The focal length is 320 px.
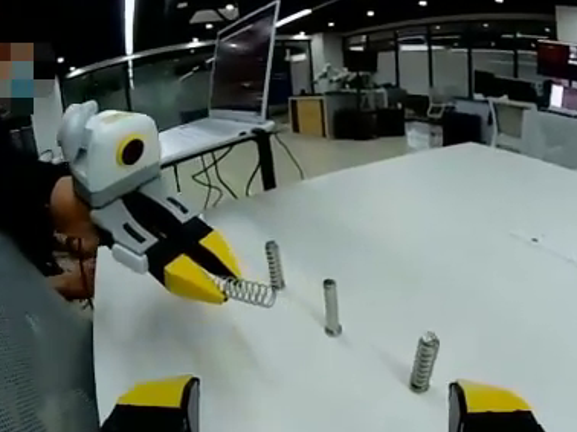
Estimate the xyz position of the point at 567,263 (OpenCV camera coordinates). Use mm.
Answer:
(383, 57, 321)

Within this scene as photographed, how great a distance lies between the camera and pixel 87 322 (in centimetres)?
34.0

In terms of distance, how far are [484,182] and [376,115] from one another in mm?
4678

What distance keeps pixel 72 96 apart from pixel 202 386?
6.905 m

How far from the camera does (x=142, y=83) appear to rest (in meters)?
5.457

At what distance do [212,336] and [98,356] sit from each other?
13.8 cm

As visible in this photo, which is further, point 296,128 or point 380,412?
point 296,128

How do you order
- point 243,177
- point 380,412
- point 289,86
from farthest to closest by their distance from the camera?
point 289,86 > point 243,177 > point 380,412

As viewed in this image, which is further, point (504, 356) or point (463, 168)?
point (463, 168)

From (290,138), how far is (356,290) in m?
5.144

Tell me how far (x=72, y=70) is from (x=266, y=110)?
669.5 cm

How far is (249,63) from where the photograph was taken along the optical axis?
23.93 inches

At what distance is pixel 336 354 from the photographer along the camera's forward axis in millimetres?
265

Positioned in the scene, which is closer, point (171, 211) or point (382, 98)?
point (171, 211)

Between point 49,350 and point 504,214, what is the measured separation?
0.684m

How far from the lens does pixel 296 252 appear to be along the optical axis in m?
0.444

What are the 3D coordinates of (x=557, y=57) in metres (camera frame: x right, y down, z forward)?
(2.500, -1.630, 2.004)

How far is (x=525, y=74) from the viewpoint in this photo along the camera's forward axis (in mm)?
4142

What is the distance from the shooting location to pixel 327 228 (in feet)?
1.643

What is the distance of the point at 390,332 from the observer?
0.280 metres

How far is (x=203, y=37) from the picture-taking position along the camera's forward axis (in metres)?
5.601

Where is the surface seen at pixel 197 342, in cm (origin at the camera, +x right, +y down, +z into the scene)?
(-9.4, 12.5, 29.9)

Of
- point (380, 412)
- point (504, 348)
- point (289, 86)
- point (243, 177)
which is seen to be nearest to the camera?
point (380, 412)
